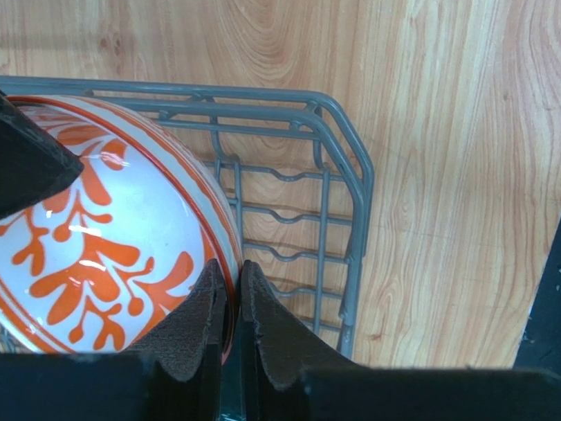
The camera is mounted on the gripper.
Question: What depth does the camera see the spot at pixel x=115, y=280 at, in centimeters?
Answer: about 18.8 centimeters

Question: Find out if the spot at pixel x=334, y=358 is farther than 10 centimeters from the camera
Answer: no

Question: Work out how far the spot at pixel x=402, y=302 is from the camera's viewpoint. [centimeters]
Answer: about 31.0 centimeters

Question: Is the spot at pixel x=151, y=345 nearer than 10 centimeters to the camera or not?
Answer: yes

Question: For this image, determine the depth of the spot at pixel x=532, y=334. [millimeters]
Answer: about 297 millimeters

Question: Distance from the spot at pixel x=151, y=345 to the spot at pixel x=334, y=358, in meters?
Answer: about 0.031 meters

